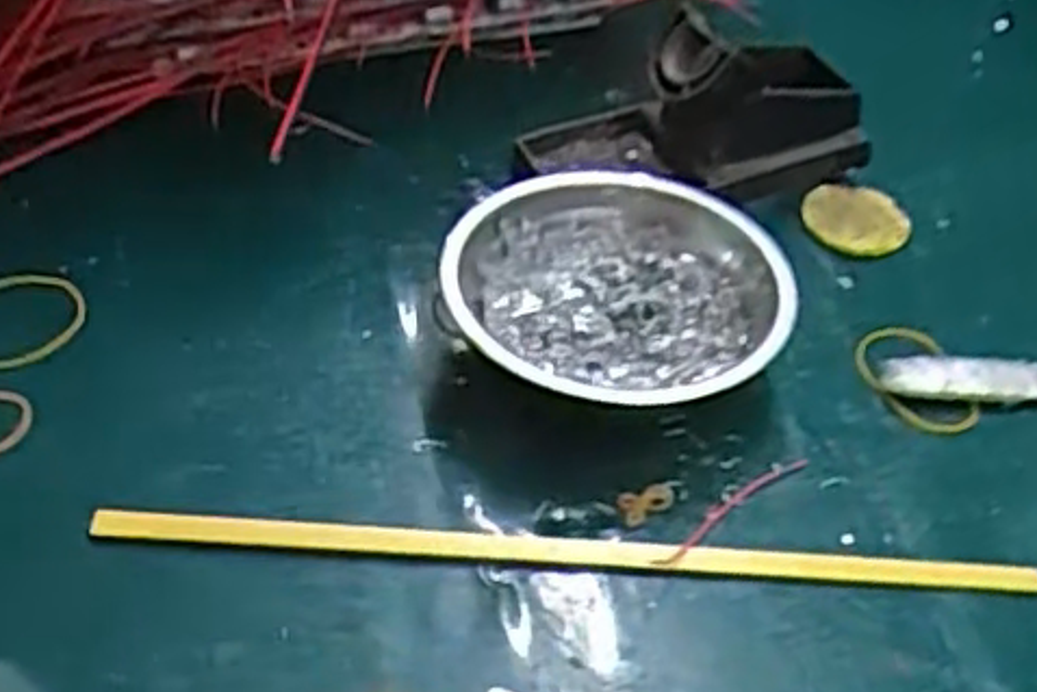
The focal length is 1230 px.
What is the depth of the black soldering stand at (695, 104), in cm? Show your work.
Opposite edges: (533, 130), (862, 166)
Actual size: about 14.6 cm
Apparent size = sqrt((862 - 533)^2 + (166 - 130)^2) = 331 px
Depth = focal length * actual size / apparent size = 1230 * 14.6 / 331 = 54.3 cm
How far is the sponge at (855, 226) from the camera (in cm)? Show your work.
Opposite edges: (799, 214), (912, 228)
Actual size: about 5.1 cm
Apparent size = sqrt((912 - 799)^2 + (228 - 214)^2) = 114 px
Depth = focal length * actual size / apparent size = 1230 * 5.1 / 114 = 55.0 cm
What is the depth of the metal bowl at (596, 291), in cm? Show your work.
Opposite edges: (437, 268), (800, 309)
Actual size: about 13.8 cm
Apparent size = sqrt((800 - 437)^2 + (309 - 268)^2) = 365 px
Depth = focal length * actual size / apparent size = 1230 * 13.8 / 365 = 46.5 cm
